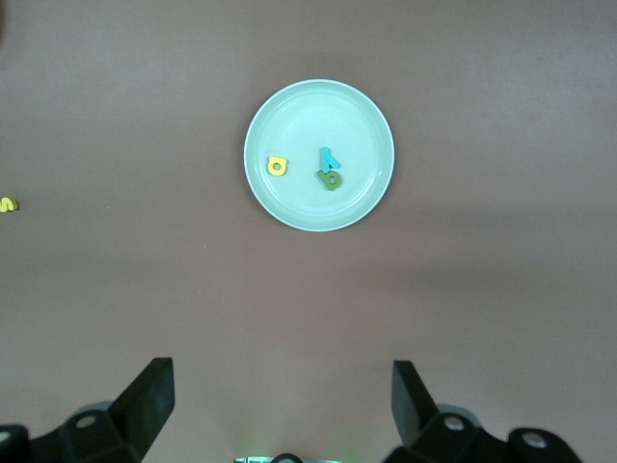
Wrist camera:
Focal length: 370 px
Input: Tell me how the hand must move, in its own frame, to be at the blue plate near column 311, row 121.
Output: Right: 0.6 inches, up: 6.7 inches and forward: 14.0 inches
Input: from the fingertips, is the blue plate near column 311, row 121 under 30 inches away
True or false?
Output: True
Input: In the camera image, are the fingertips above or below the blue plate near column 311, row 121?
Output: Below
